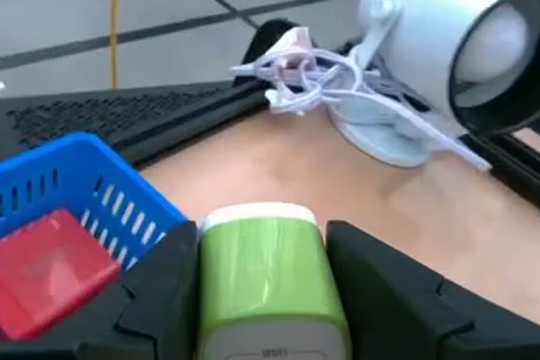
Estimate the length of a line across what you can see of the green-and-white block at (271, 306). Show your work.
Actual size ~ 2.6 cm
Opposite edges: (199, 306), (342, 306)
Apparent size = 342 - 199 = 143 px
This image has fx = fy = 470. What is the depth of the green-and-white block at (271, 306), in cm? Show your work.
Depth = focal length * actual size / apparent size = 470 * 2.6 / 143 = 8.5 cm
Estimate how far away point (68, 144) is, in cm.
21.1
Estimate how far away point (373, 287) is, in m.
0.078
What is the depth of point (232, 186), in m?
0.315
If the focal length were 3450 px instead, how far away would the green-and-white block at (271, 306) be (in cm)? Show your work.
Depth = focal length * actual size / apparent size = 3450 * 2.6 / 143 = 62.7 cm
